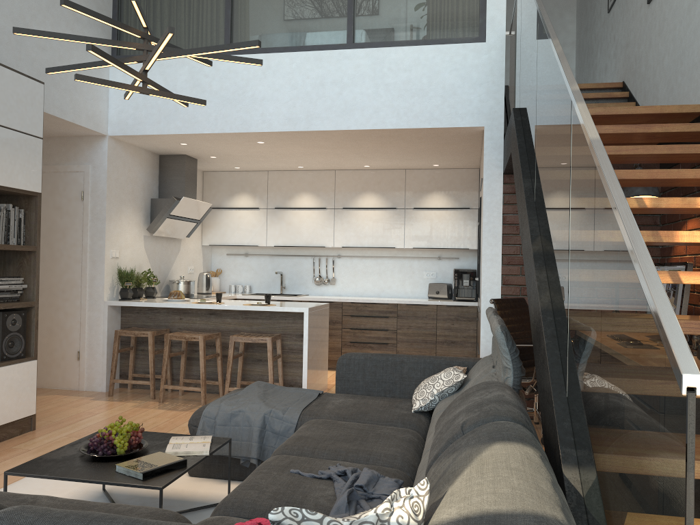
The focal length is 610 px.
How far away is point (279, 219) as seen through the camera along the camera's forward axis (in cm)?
752

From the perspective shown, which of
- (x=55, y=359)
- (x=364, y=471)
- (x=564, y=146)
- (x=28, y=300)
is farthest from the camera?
(x=55, y=359)

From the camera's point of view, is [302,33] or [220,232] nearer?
[302,33]

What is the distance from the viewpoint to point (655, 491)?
0.99m

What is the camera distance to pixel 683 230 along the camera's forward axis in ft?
13.9

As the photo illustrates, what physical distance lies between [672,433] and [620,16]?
6.34 m

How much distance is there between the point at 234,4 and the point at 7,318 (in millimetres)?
3318

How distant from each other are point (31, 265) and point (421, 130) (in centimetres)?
323

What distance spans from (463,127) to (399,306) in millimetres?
2523

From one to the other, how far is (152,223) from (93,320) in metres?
1.19

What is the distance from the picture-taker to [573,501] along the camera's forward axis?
158cm

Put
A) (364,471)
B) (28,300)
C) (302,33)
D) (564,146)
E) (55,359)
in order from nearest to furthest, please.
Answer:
1. (564,146)
2. (364,471)
3. (28,300)
4. (302,33)
5. (55,359)

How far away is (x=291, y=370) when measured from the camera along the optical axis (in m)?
5.54

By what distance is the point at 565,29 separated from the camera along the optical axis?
883 cm

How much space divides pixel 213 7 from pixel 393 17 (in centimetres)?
167

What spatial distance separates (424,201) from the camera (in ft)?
23.6

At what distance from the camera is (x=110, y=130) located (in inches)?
224

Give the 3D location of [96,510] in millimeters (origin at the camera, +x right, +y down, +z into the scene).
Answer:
(-806, 790, 1928)

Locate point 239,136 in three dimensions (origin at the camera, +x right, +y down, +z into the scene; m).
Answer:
(-1.02, -1.16, 5.60)

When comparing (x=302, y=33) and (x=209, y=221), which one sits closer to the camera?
(x=302, y=33)

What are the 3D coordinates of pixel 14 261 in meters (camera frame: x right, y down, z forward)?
(-2.41, -0.01, 4.35)

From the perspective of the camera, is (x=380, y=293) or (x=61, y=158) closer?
(x=61, y=158)

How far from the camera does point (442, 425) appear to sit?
218 cm
